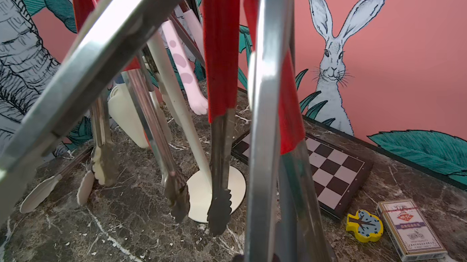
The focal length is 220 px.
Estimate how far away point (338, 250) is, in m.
0.36
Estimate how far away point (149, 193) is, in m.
0.50
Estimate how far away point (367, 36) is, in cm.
45.3
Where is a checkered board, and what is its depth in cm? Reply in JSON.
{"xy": [340, 172], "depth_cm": 44.3}
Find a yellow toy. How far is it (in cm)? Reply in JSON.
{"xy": [364, 223], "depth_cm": 37.7}
